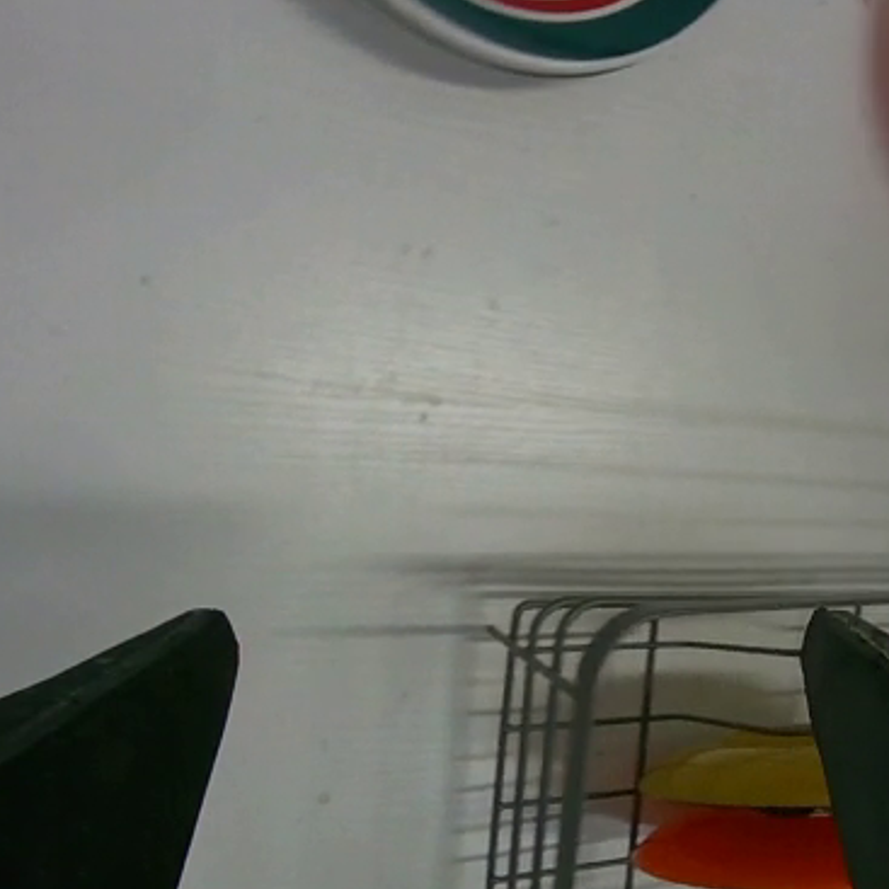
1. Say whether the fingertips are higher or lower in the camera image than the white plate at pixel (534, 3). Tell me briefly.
In the camera image, the fingertips appear lower than the white plate at pixel (534, 3).
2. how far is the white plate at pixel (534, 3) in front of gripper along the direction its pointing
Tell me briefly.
25.1 centimeters.
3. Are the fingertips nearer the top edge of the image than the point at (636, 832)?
Yes.
